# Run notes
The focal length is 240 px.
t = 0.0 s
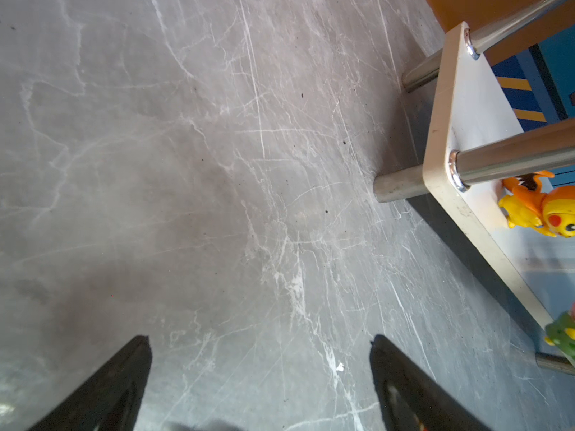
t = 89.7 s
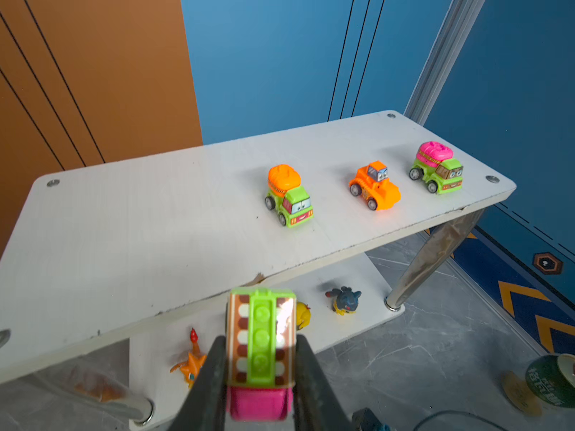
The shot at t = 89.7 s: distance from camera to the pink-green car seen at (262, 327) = 8.3 centimetres
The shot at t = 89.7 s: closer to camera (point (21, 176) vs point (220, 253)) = point (220, 253)
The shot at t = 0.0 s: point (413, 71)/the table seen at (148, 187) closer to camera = the table seen at (148, 187)
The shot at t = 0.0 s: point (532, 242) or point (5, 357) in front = point (5, 357)
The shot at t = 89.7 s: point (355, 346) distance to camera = 50.7 centimetres
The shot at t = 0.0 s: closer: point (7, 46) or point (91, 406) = point (91, 406)
